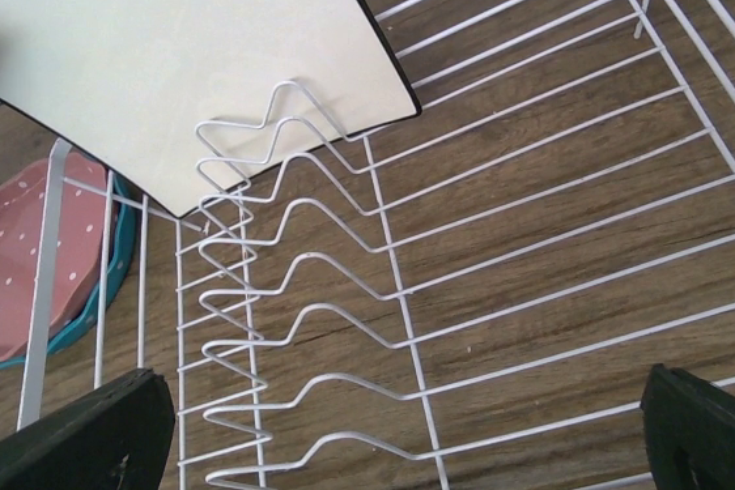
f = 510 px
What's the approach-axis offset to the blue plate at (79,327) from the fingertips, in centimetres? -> 25.7
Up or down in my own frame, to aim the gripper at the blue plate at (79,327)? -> down
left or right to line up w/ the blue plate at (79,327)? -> left
